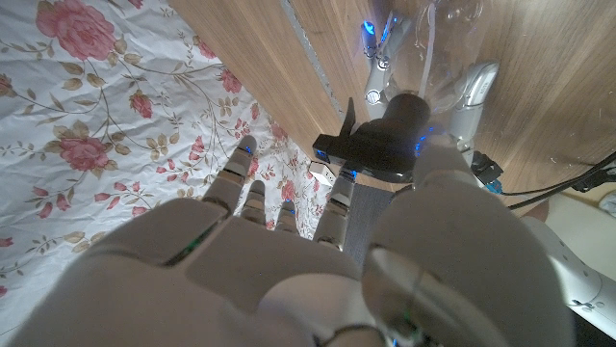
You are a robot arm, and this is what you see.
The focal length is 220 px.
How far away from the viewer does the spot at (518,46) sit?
0.260 meters
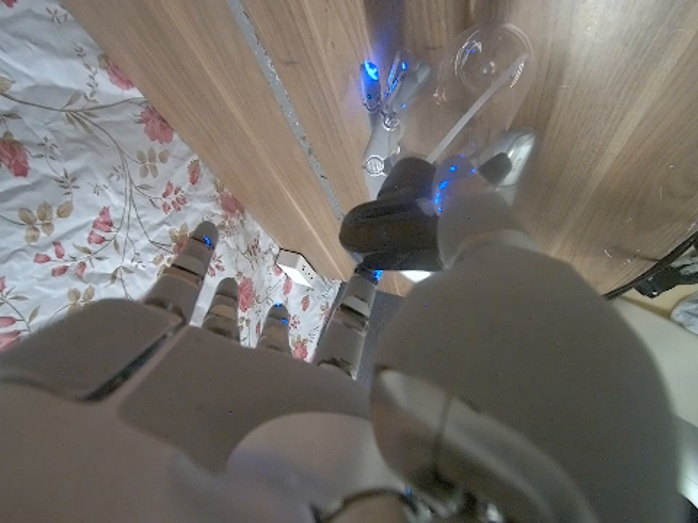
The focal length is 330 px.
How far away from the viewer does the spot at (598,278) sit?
0.556 meters
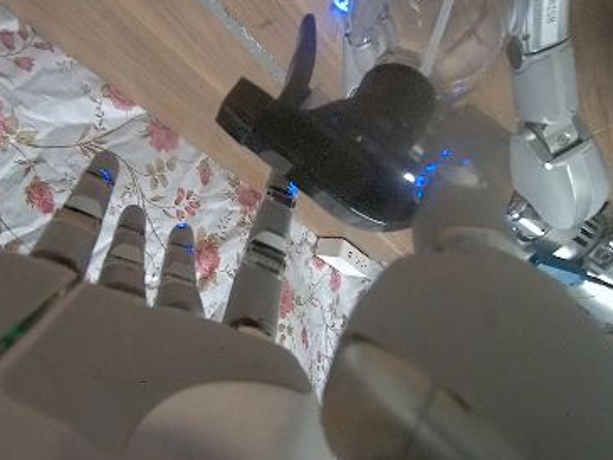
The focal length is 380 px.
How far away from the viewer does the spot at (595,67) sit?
0.354 meters
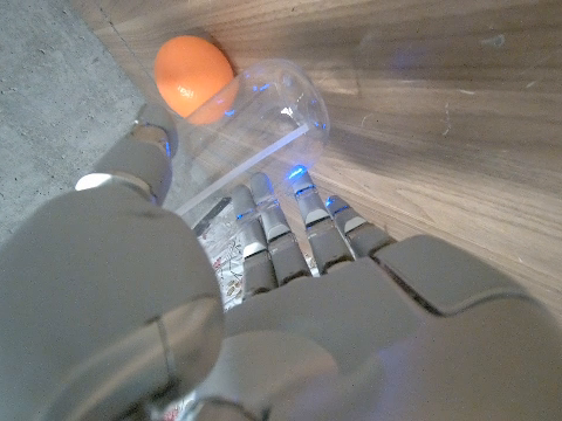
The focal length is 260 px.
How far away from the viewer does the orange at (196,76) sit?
0.246 meters
